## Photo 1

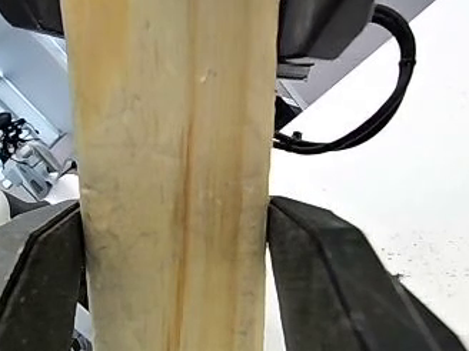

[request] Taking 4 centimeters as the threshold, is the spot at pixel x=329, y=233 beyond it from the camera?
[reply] Yes
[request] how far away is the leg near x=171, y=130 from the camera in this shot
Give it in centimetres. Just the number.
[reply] 8.7
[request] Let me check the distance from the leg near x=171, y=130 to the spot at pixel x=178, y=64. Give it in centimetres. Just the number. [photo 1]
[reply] 1.3
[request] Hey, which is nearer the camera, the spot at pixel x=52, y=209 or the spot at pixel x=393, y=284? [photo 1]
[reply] spot at pixel x=393, y=284
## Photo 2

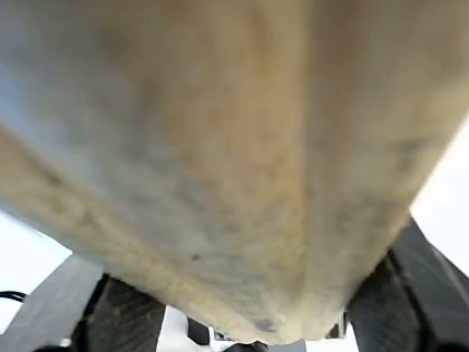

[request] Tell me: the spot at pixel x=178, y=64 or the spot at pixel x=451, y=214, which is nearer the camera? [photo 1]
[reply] spot at pixel x=178, y=64
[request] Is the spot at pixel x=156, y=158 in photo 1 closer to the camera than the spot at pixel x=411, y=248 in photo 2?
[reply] No
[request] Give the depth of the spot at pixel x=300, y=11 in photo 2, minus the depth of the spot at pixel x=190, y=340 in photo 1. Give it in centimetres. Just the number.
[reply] -6.7
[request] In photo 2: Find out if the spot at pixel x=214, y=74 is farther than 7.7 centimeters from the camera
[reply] No
